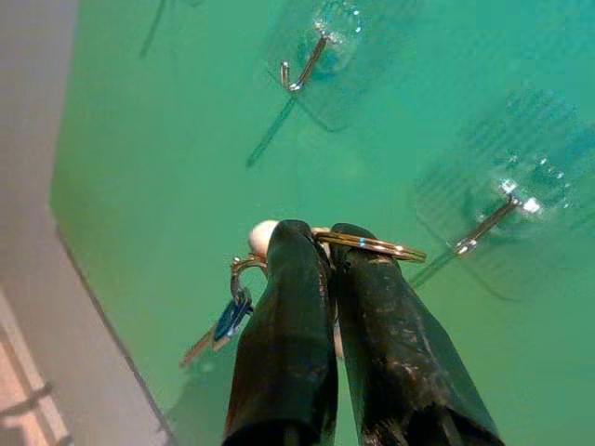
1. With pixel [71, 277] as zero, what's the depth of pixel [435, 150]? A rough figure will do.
-265 mm.
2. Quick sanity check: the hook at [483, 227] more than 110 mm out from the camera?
Yep.
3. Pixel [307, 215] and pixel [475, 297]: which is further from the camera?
Pixel [307, 215].
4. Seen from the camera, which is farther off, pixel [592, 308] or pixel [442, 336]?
Pixel [592, 308].
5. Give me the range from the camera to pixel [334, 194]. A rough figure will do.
180 mm.
